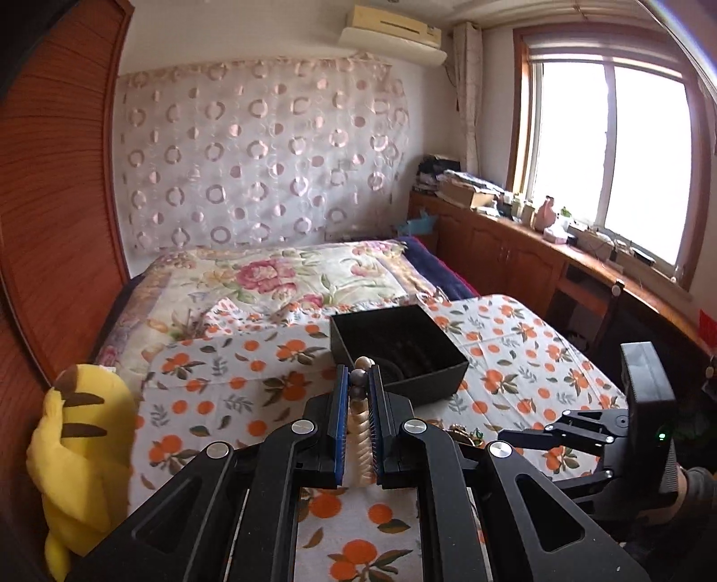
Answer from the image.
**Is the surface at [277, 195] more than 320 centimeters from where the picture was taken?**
no

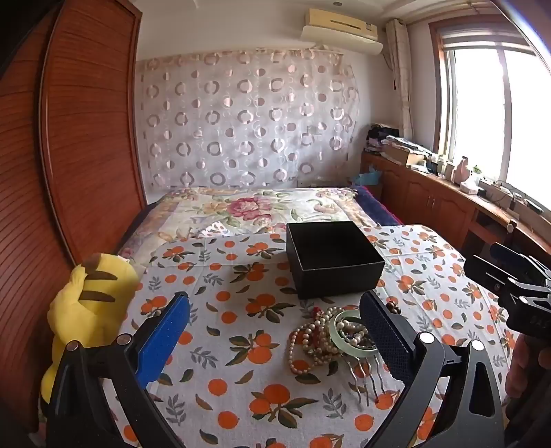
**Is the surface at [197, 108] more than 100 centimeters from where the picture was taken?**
yes

